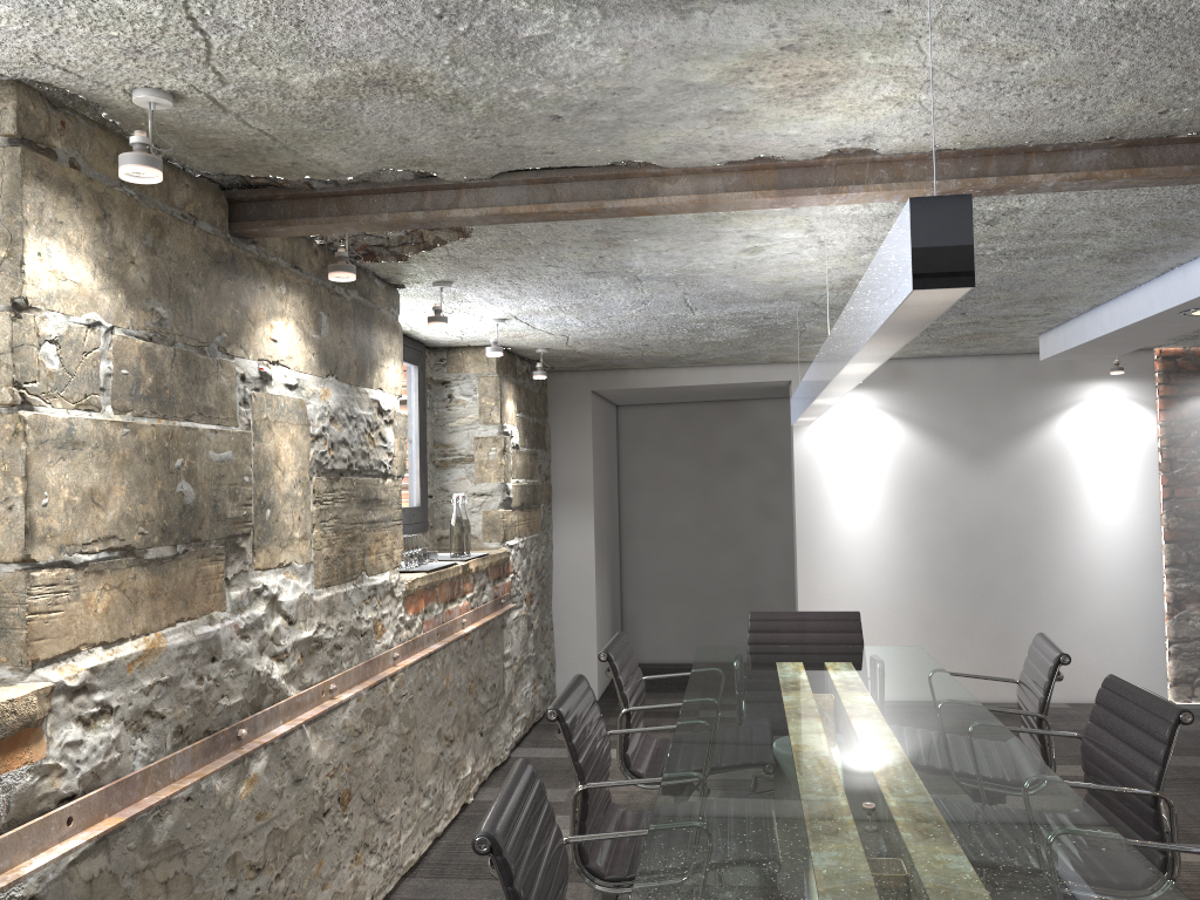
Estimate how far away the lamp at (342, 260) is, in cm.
288.4
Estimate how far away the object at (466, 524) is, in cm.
493.2
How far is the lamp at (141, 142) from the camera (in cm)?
192.4
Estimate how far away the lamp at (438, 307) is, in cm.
378.4
